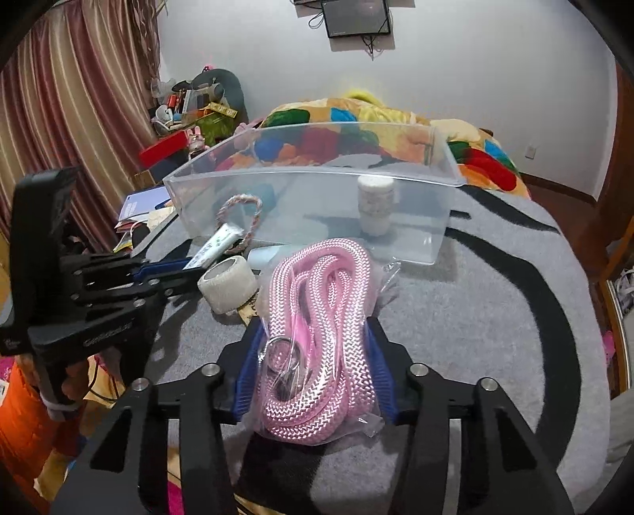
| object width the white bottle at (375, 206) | 2.3 cm |
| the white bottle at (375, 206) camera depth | 15.6 cm |
